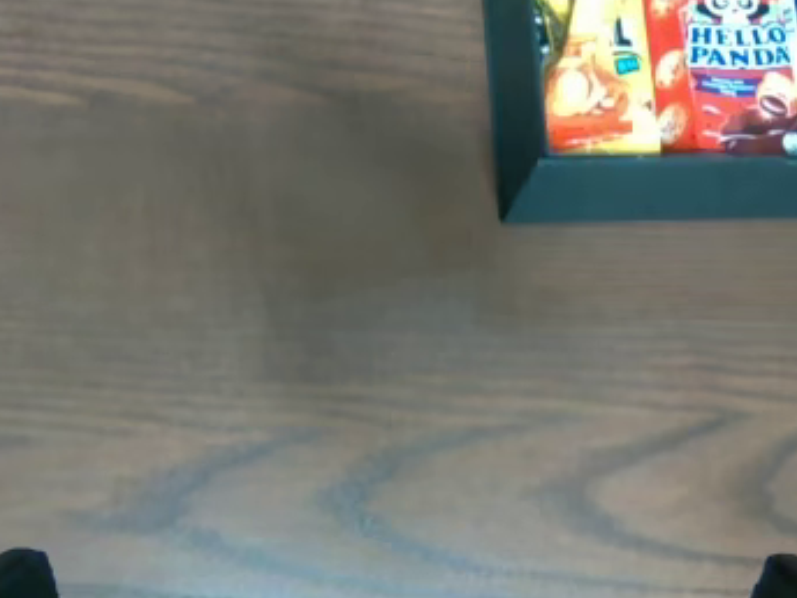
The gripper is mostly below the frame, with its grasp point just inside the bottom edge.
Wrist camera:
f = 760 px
Check the wrist cam and decide if the hand goes up or down to aim at the yellow packet near (x=601, y=77).
up

How big is the sideways gap from the hand to the yellow packet near (x=601, y=77), and which way?
10.5cm right

Forward gap along the tool axis between gripper tips and the yellow packet near (x=601, y=77)?
about 33.0cm

